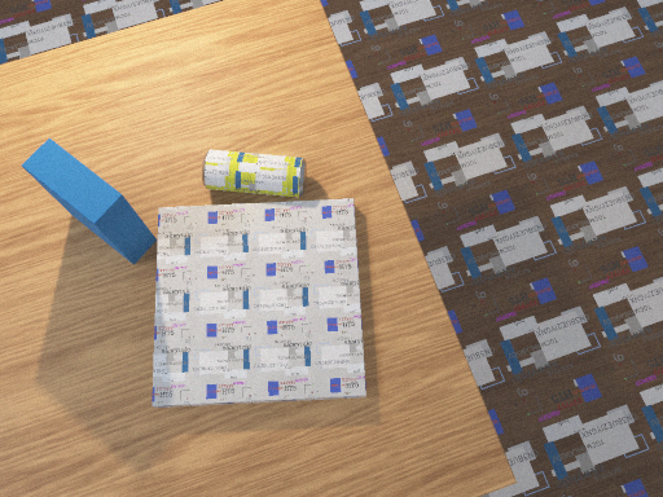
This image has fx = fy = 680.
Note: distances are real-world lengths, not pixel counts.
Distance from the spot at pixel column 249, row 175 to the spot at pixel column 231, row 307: 17 centimeters
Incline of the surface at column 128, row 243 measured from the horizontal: 90°
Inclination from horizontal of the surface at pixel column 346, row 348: 0°
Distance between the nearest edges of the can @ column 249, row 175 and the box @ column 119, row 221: 9 centimeters
